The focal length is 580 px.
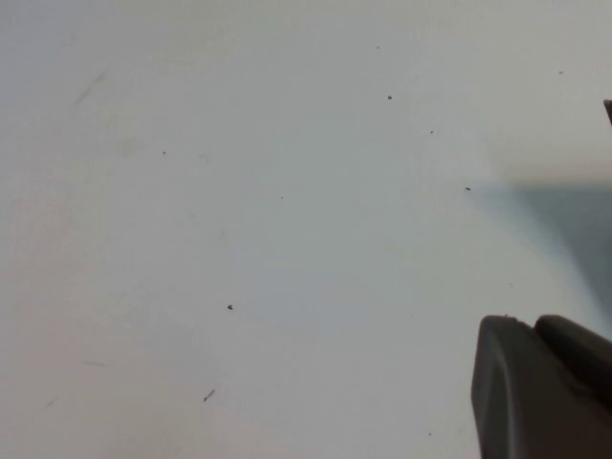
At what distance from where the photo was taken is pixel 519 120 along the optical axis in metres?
0.31

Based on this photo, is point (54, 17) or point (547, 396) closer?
point (547, 396)

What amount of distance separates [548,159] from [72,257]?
23.9 cm

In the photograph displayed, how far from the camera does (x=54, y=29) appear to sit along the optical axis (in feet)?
1.20

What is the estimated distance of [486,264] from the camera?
261 millimetres

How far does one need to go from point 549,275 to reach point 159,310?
0.567 feet

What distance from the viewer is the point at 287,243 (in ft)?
0.89

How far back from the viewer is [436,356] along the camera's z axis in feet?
0.78

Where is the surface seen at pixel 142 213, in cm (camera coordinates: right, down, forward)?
(-7.8, -1.2, 28.3)

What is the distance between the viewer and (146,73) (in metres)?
0.34

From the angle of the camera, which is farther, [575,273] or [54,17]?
[54,17]

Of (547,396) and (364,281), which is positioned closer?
(547,396)

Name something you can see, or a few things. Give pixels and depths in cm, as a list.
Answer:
- bare table [239,209]: 28.3 cm

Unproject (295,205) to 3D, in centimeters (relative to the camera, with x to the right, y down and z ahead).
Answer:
(-0.3, -1.6, 28.3)

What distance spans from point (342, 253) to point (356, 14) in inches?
7.21

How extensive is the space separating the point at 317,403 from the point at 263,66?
0.20 metres

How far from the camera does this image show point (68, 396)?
9.22 inches

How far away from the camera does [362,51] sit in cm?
34.9
